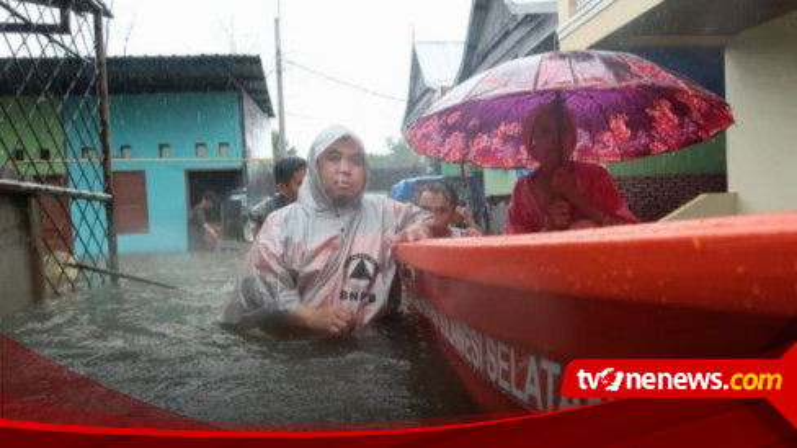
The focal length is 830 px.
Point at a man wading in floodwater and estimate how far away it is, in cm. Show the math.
Position in the image: (327, 247)
Edges: (267, 326), (369, 172)
Span in the image = sqrt((369 - 267)**2 + (326 - 172)**2) = 185 px
Actual span ~ 61.2 cm
Depth = focal length * actual span / span in the image = 830 * 61.2 / 185 = 274.6 cm
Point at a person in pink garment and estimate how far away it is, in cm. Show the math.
Position in the image: (562, 182)
Edges: (531, 115), (583, 228)
Span in the image = sqrt((583 - 531)**2 + (228 - 115)**2) = 124 px
Actual span ~ 45.4 cm
Depth = focal length * actual span / span in the image = 830 * 45.4 / 124 = 303.9 cm
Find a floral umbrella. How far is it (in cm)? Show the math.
Position in the image: (592, 97)
Edges: (415, 120), (722, 100)
Span in the image = sqrt((722 - 415)**2 + (120 - 100)**2) = 308 px
Actual span ~ 119.9 cm
Depth = focal length * actual span / span in the image = 830 * 119.9 / 308 = 323.1 cm
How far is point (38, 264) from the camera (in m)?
2.143
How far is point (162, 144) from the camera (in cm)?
207.7
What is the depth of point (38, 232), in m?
2.141
